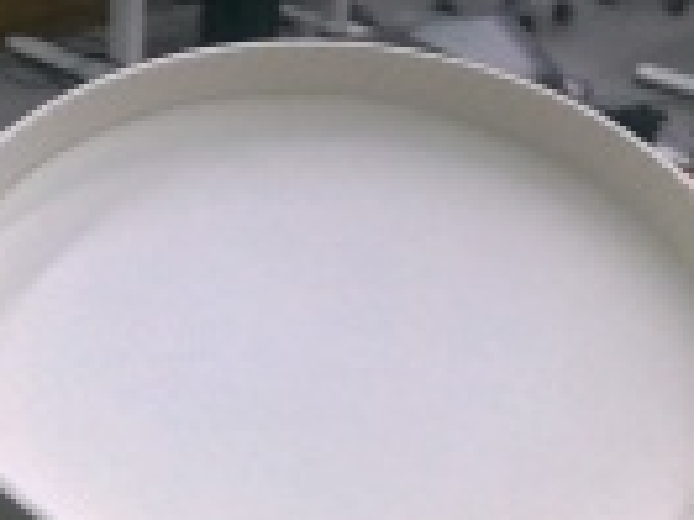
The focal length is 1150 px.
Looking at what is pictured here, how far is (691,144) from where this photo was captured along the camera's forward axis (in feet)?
7.93

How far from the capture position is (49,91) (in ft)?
8.16

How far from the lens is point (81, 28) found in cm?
286.4

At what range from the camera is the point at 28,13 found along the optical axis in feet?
8.93

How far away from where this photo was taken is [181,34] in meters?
2.92
